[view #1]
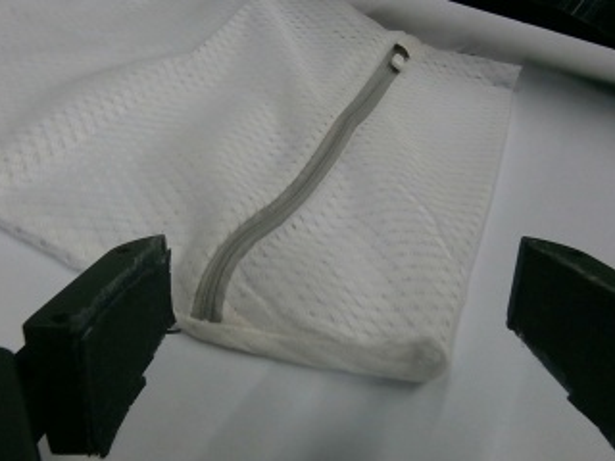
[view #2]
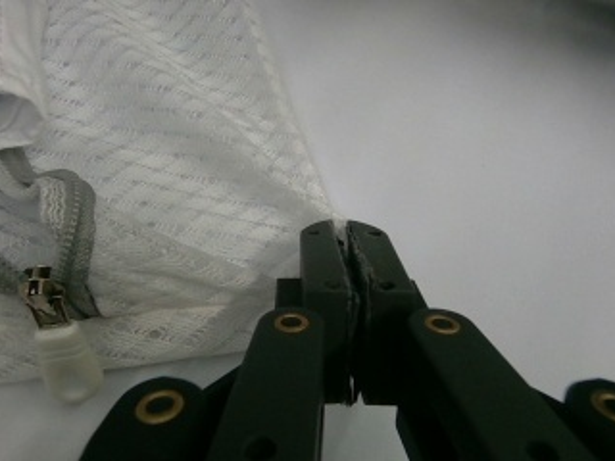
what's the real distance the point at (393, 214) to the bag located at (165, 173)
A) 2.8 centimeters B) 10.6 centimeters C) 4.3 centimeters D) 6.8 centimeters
D
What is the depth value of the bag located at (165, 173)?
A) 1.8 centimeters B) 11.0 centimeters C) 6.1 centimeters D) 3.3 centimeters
B
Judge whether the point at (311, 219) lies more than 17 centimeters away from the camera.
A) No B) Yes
A
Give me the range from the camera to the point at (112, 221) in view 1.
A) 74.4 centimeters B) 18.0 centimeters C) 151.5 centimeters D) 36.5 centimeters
B
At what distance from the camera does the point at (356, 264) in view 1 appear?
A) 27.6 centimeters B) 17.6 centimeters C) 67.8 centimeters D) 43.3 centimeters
B
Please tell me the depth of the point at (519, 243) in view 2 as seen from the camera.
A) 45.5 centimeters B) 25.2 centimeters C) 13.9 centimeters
C
